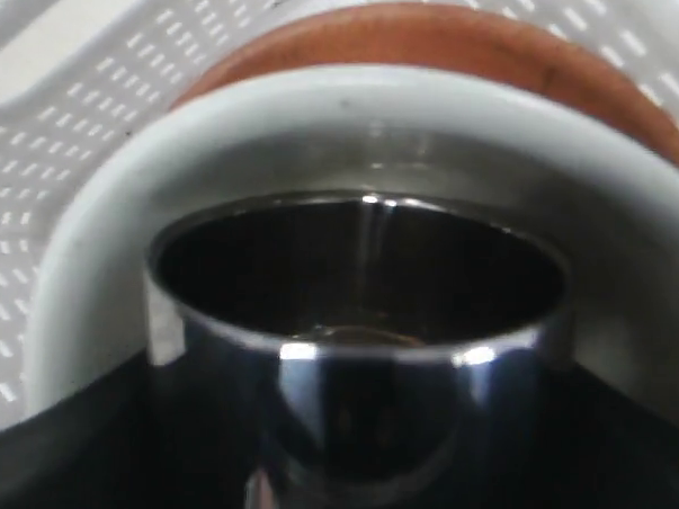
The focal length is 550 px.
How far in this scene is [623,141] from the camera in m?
0.067

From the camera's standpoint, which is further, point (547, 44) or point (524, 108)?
point (547, 44)

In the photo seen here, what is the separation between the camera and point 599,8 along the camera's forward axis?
0.313 ft

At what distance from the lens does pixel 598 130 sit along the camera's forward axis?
67 millimetres

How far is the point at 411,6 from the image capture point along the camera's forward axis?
0.376ft

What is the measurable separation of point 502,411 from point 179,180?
6.0 cm

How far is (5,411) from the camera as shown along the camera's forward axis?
123 mm

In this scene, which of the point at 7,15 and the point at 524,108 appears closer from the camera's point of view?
the point at 524,108

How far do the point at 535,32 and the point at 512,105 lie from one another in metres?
0.050

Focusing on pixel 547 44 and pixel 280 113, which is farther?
pixel 547 44

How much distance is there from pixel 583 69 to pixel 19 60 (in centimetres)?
10.8

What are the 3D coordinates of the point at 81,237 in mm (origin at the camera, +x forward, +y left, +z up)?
(90, 41, 3)

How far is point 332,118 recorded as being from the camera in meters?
0.077

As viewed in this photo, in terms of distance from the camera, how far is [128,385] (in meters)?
0.091

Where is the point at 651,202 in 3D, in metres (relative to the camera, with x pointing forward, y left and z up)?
(0.068, -0.038, 0.006)

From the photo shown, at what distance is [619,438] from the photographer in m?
0.080
